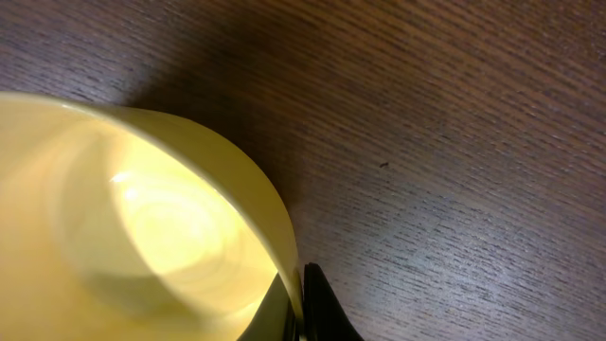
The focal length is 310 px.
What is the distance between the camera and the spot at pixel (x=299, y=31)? ~3.5 in
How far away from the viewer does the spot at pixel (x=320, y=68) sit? ~3.7 in
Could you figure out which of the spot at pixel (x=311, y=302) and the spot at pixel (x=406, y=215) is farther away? the spot at pixel (x=406, y=215)
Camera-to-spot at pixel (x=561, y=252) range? ~4.3 in
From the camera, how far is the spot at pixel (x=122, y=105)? ~4.0 in
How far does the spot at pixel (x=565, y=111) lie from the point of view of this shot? ~3.6 in
